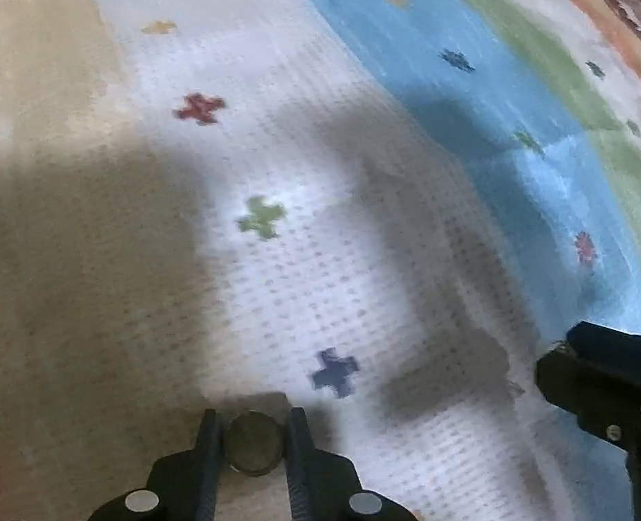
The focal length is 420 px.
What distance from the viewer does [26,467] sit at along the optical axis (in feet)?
0.303

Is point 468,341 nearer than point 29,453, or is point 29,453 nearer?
point 29,453

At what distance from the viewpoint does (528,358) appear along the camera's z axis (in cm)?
14.2

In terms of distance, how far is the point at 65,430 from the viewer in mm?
100

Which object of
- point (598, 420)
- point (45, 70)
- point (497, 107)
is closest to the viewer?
point (598, 420)

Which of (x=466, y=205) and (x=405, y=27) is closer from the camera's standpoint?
(x=466, y=205)

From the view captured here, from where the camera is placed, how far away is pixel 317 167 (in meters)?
0.151

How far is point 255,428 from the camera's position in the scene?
11.2 centimetres

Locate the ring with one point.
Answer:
(253, 443)

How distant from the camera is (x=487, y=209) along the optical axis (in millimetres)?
161

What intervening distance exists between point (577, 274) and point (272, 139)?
0.142 metres

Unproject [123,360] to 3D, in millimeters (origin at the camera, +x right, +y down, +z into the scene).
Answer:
(-58, 29, 113)

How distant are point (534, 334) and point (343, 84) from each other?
12.7cm

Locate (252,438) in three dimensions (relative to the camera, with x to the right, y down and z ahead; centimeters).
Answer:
(-1.8, 5.0, 11.1)

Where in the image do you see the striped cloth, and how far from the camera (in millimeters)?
(382,73), 182 millimeters

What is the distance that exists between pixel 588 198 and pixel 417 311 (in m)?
0.130

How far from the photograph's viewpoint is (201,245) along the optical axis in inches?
5.19

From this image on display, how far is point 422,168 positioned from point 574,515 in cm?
15.0

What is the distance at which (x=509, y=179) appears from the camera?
6.77 inches
